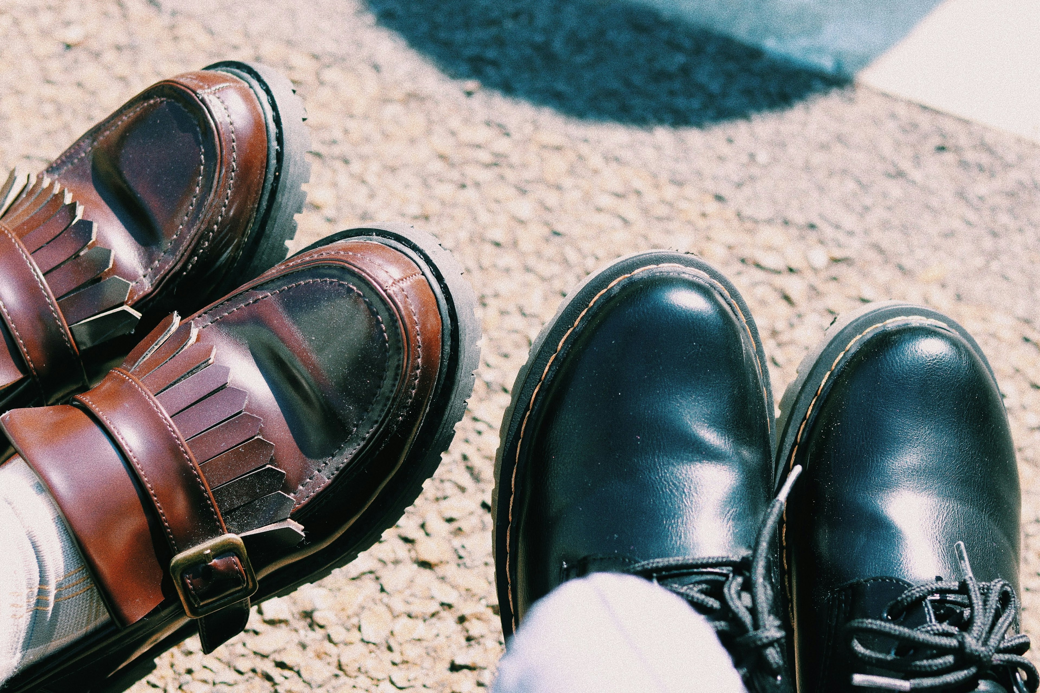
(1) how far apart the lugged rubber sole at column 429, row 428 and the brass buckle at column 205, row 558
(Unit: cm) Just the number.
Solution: 10.2
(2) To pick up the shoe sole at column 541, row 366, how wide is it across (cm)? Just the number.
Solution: 10.4
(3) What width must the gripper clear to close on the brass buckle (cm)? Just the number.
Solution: 2.6
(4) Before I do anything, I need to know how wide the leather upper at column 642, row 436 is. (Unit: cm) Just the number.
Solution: 9.9
